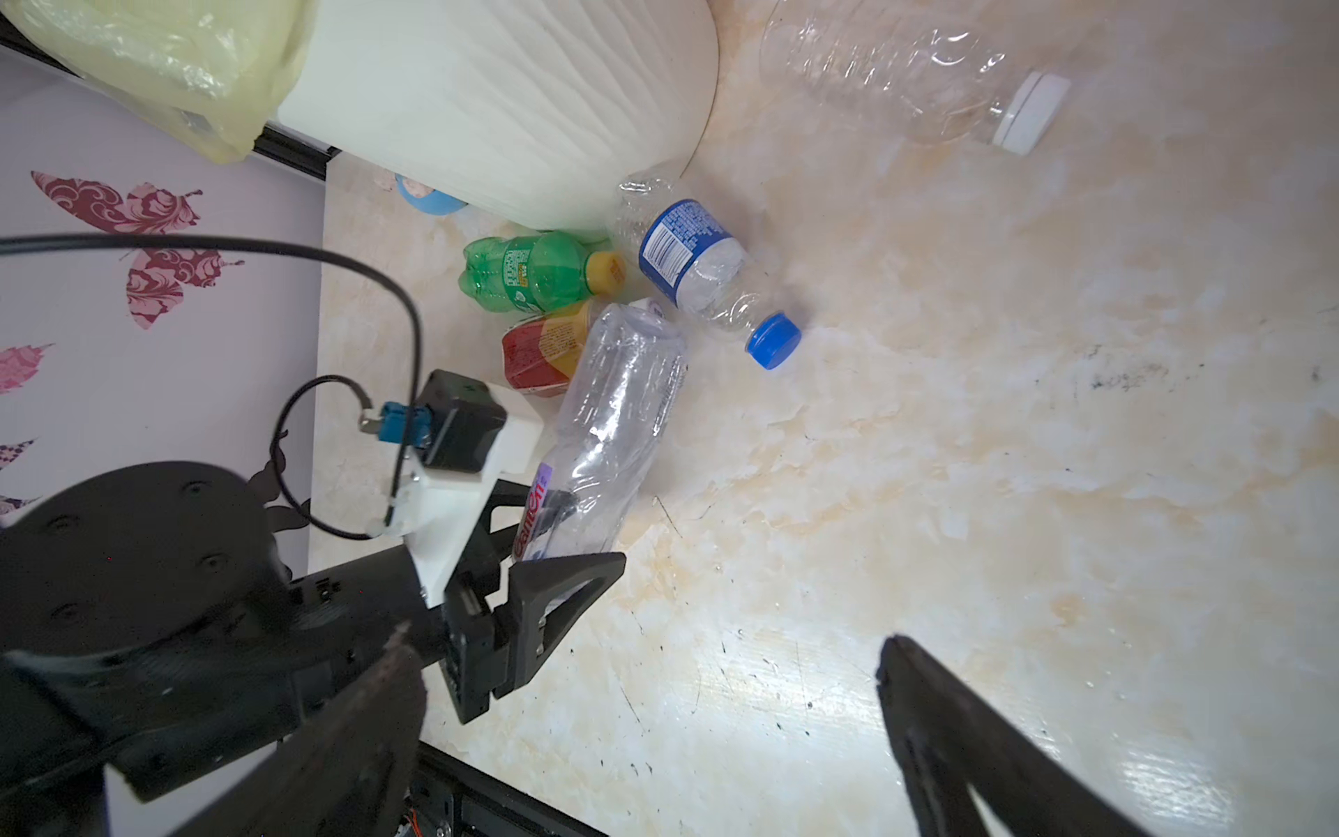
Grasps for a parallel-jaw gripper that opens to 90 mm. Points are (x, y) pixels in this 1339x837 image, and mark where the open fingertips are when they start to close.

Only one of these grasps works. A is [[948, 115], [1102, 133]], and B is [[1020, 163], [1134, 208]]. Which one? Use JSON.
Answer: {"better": "A", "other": "finger_hits_object"}

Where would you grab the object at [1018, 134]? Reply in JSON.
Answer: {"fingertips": [[966, 133], [1085, 120]]}

